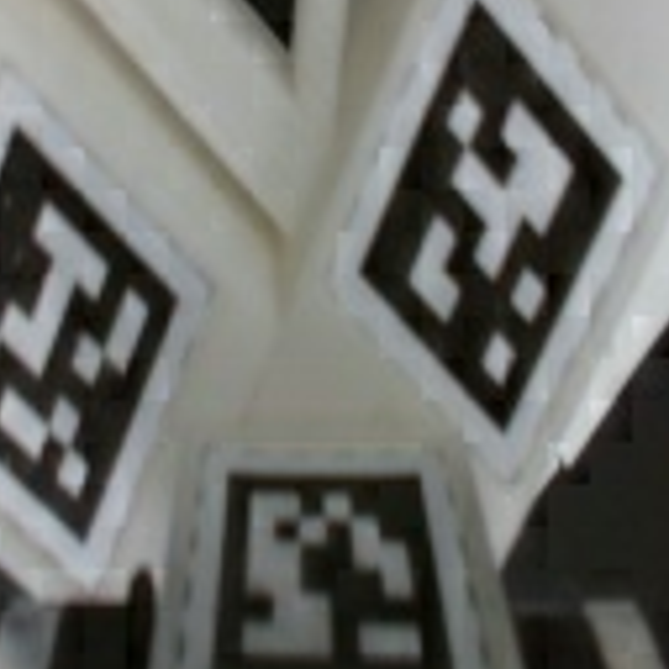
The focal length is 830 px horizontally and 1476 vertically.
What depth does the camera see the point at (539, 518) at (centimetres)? 21.1 cm.
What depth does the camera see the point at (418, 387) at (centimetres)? 9.7 cm.
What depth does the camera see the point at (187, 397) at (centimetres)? 9.4 cm.
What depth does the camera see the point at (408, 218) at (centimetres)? 9.2 cm.
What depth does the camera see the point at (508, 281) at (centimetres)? 9.5 cm.
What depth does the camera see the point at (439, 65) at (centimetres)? 8.9 cm.
